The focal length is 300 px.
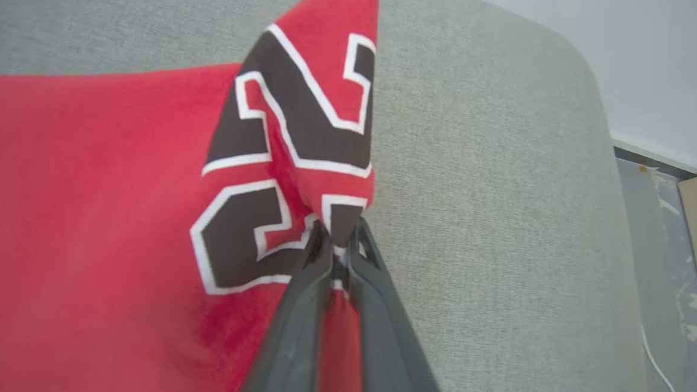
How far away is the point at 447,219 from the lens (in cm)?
20.8

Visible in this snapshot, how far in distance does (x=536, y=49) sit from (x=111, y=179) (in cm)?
39.4

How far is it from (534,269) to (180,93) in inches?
10.62

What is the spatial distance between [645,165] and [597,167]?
84.0 cm

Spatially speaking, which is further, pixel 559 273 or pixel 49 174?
pixel 559 273

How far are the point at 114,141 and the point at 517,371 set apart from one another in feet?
0.942

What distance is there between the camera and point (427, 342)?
0.183 meters

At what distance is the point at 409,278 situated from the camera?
0.624 feet

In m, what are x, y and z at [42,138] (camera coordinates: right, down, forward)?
(-0.164, -0.031, 0.151)

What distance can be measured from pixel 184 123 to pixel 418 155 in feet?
0.507

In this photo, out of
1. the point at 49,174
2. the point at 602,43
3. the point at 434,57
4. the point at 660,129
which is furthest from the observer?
the point at 660,129

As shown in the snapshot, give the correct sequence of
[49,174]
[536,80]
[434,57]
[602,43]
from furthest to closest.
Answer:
[602,43]
[536,80]
[434,57]
[49,174]

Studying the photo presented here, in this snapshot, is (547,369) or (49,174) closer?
(49,174)

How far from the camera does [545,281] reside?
0.714ft

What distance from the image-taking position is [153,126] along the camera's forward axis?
0.534ft

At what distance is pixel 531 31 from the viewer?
1.053ft

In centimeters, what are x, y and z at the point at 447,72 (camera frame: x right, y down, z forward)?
(8.6, -10.8, 25.3)

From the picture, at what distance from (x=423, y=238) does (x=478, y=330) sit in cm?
7.1

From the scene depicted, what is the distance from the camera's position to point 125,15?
0.641 feet

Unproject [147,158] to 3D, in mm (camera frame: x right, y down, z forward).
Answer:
(-108, -20, 157)

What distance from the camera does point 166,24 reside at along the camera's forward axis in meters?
0.200

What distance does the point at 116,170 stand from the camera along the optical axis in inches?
6.01

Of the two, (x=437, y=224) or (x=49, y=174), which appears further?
(x=437, y=224)
